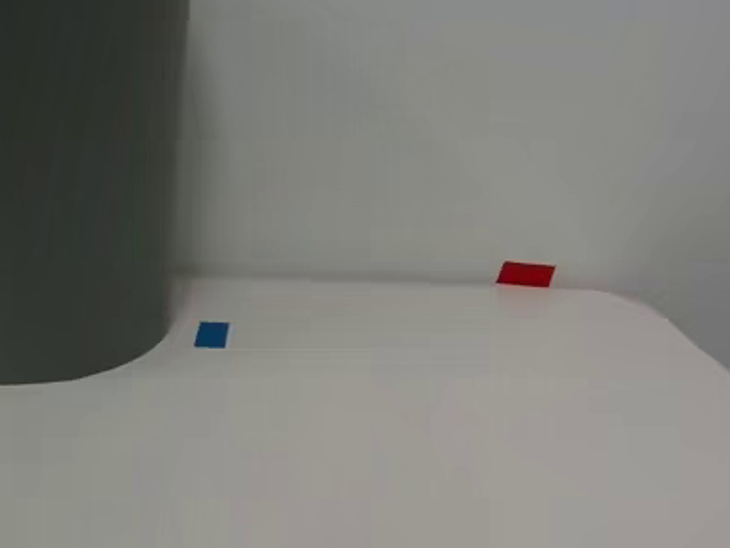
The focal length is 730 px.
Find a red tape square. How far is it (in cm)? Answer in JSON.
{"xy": [524, 273], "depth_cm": 58.8}
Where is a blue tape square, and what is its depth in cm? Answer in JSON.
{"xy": [211, 334], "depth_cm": 46.2}
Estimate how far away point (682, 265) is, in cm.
59.7
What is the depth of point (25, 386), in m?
0.386
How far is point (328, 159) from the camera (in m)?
0.523
